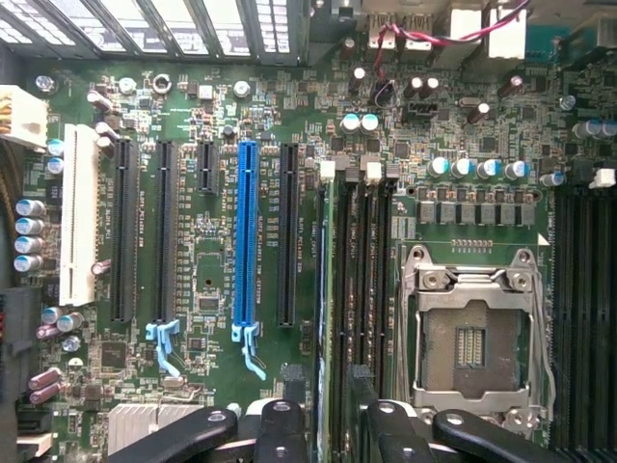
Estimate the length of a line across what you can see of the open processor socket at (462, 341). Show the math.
True size ≈ 6.9 cm
Opposite edges: (414, 347), (545, 332)
Apparent size = sqrt((545 - 414)^2 + (347 - 332)^2) = 132 px
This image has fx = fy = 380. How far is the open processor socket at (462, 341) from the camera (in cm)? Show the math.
Depth = focal length * true size / apparent size = 380 * 6.9 / 132 = 19.9 cm
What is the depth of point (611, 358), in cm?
19.9
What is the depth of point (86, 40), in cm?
17.9
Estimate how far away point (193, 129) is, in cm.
19.6
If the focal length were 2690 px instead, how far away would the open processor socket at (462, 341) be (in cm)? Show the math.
Depth = focal length * true size / apparent size = 2690 * 6.9 / 132 = 140.6 cm
